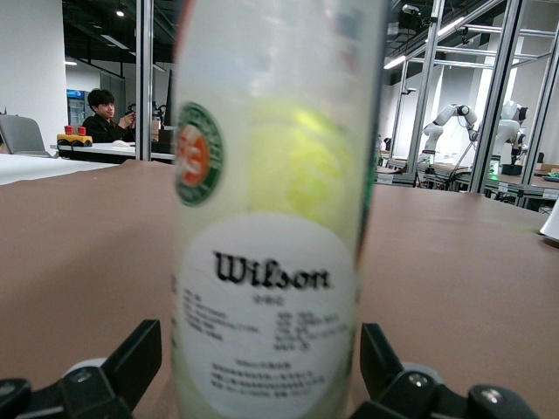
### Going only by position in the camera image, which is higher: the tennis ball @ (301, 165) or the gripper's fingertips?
In the camera image, the tennis ball @ (301, 165) appears higher than the gripper's fingertips.

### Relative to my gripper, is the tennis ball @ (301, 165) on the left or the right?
Confirmed: right.

